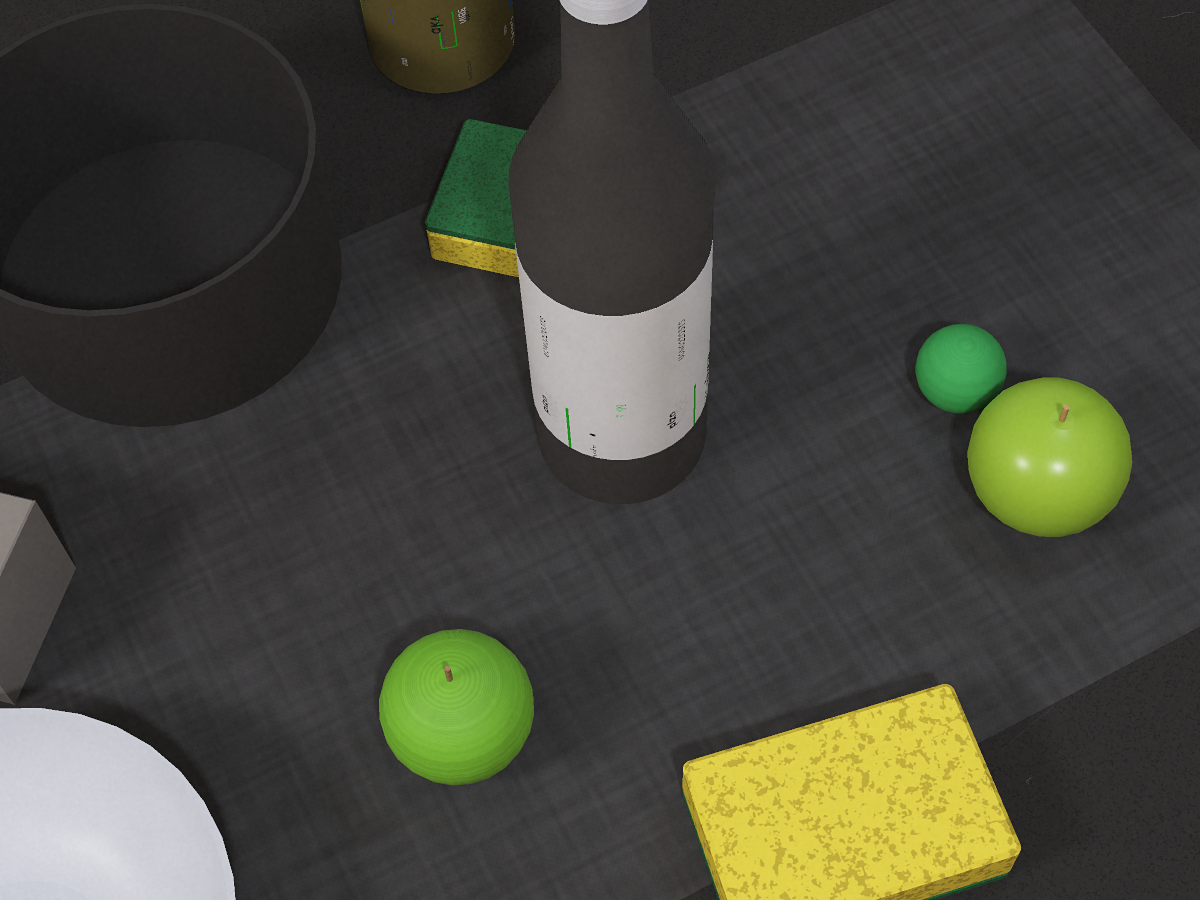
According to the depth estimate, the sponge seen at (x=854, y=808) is 0.753 m from the camera.
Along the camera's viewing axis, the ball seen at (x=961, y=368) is 0.844 m out.
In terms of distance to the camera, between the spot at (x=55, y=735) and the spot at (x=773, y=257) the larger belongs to the spot at (x=773, y=257).
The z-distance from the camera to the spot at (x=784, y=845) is 0.746 m.
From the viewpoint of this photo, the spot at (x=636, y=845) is 0.781 m away.
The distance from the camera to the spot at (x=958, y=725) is 0.768 m.
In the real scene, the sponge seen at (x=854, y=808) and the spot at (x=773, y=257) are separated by 0.285 m, point to point.
